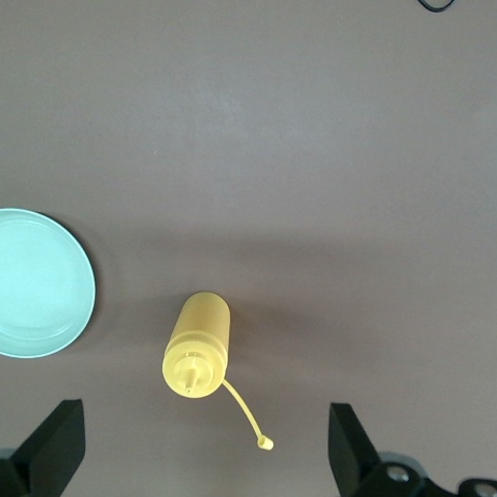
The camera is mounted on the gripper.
The separation between the fingertips and the yellow bottle measures 23.5 centimetres.
